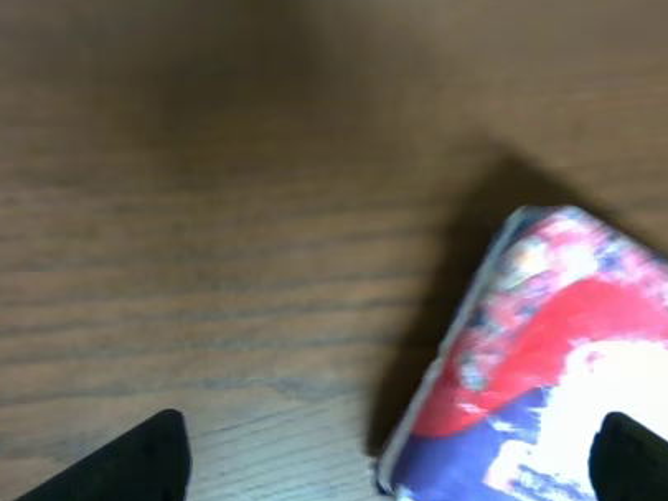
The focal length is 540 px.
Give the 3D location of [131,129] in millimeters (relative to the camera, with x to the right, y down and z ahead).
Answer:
(-75, -45, 207)

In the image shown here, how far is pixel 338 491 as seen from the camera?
0.21 m

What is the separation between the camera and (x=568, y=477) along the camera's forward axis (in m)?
0.16

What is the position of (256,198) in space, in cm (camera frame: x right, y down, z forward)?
(-3.0, -2.0, 21.4)

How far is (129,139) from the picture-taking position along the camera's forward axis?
0.21 metres

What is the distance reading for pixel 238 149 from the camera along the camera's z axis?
8.39 inches

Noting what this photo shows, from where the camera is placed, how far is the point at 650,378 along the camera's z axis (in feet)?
0.56

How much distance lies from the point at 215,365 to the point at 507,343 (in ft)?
0.36

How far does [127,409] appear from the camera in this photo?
0.20 m

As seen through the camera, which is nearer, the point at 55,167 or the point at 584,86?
the point at 55,167

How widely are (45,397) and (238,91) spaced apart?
132 millimetres

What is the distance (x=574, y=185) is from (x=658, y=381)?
0.10m

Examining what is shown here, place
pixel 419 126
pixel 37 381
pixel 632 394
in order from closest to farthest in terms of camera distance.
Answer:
pixel 632 394 < pixel 37 381 < pixel 419 126

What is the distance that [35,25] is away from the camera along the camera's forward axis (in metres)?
0.20

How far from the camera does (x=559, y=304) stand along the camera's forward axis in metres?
0.17

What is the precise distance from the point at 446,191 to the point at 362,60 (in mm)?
65

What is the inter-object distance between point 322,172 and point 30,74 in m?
0.11

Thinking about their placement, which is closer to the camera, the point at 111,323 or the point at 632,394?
the point at 632,394

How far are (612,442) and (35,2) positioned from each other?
0.23 m

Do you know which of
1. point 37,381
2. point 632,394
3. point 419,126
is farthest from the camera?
point 419,126

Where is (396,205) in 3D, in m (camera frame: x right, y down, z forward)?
(0.027, -0.019, 0.223)

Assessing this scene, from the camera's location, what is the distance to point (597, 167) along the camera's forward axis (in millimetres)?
239
